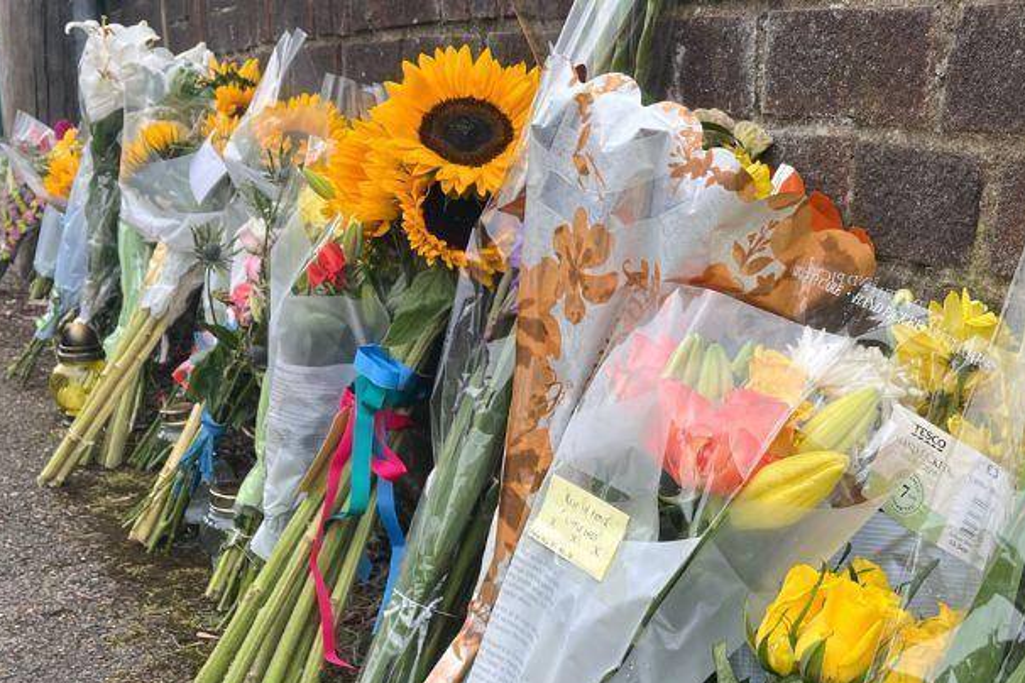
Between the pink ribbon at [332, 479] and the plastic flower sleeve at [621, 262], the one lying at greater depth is the pink ribbon.
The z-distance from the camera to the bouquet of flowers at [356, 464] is 147 cm.
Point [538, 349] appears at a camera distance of 126 cm.
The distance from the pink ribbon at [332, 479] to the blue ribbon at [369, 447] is 5 cm.
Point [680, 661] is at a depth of 111 cm.
